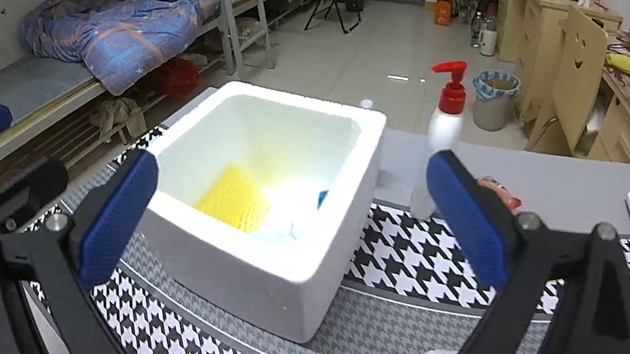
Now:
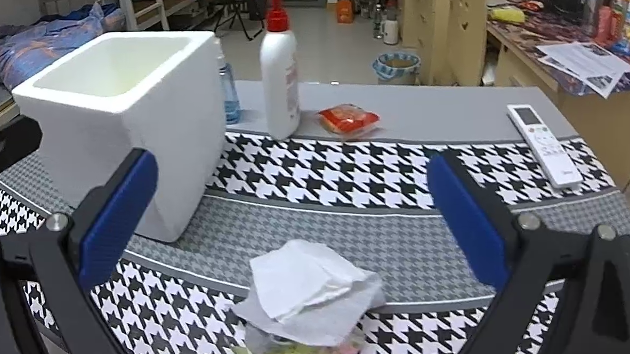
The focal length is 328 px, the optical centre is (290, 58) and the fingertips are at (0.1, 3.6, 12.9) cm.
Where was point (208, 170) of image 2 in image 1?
[348, 260]
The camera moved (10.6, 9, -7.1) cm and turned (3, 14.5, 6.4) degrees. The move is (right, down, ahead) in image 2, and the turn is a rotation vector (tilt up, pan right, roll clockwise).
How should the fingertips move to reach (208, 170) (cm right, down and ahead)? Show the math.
In image 1: (348, 260)
Lens distortion: too large to triangulate
Estimated depth ≈ 35.8 cm
Right of the camera ≈ -9.6 cm
Down from the camera ≈ 13.1 cm
Offset = (right, down, depth) - fingertips = (-9.6, 13.1, 35.8) - (0.1, 3.6, 12.9) = (-9.7, 9.5, 22.9) cm
Between the fingers? no
